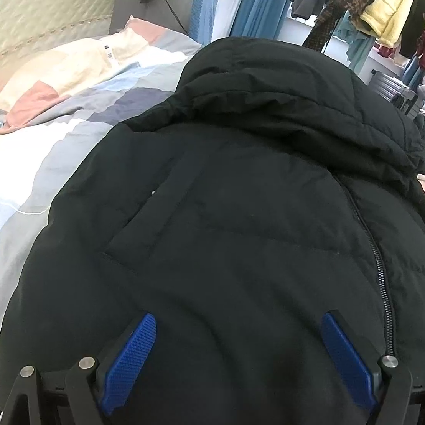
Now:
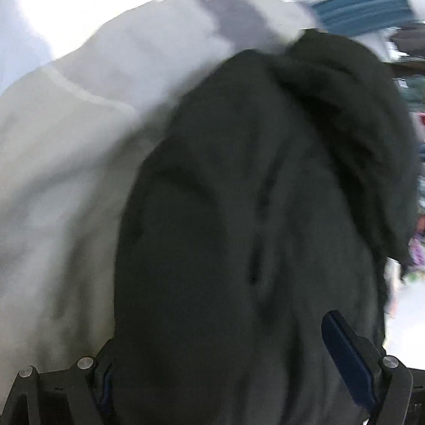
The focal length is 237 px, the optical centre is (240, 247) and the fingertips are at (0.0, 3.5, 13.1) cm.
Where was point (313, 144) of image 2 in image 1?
[227, 139]
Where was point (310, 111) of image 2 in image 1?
[213, 119]
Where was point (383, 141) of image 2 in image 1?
[274, 86]
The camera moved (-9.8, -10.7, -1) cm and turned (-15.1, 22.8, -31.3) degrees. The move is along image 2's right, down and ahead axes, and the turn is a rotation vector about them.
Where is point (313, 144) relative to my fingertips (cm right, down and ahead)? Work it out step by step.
Same point in image 1: (227, 139)
Lens distortion: large, but it mostly cancels out here
With the camera's turn undone = (227, 139) rotated by (15.1, -22.8, 31.3) degrees = (214, 28)
Shift in y = 28 - 144 = -116 px
Pixels from centre = 28 - 247 = -219 px
Depth = (focal length × move down - pixels from centre × move ahead) / shift = (237 × (-10.7) - (-219) × (-1)) / (-116) = (-2535.9 - 219) / (-116) = -2754.9 / (-116) = 23.7 cm
Right of the camera ≈ 8.2 cm
Down from the camera ≈ -11.6 cm
From the fingertips = (right, down, depth) - fingertips = (8.2, -11.6, 23.7) - (0.0, 3.5, 13.1) = (8.2, -15.1, 10.6) cm
Between the fingers? no
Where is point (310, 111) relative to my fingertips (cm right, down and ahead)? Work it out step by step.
Same point in image 1: (213, 119)
Lens distortion: large, but it mostly cancels out here
With the camera's turn undone = (213, 119) rotated by (15.1, -22.8, 31.3) degrees = (213, -13)
Shift in y = -13 - 111 = -124 px
Pixels from centre = -13 - 247 = -260 px
Depth = (focal length × move down - pixels from centre × move ahead) / shift = (237 × (-10.7) - (-260) × (-1)) / (-124) = (-2535.9 - 260) / (-124) = -2795.9 / (-124) = 22.5 cm
Right of the camera ≈ 7.9 cm
Down from the camera ≈ -15.3 cm
From the fingertips = (right, down, depth) - fingertips = (7.9, -15.3, 22.5) - (0.0, 3.5, 13.1) = (7.9, -18.8, 9.4) cm
Between the fingers? no
